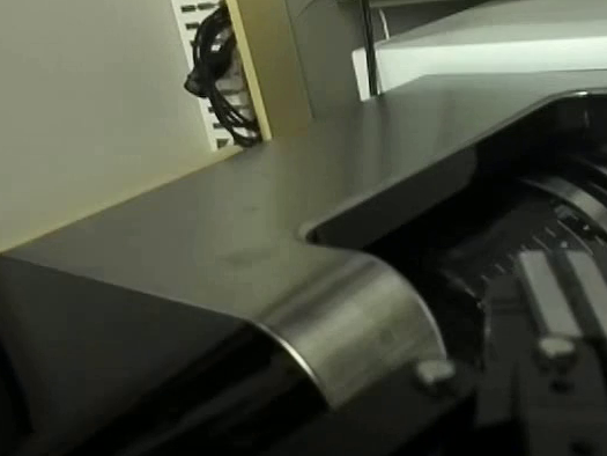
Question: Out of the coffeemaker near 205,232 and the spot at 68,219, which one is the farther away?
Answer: the spot at 68,219

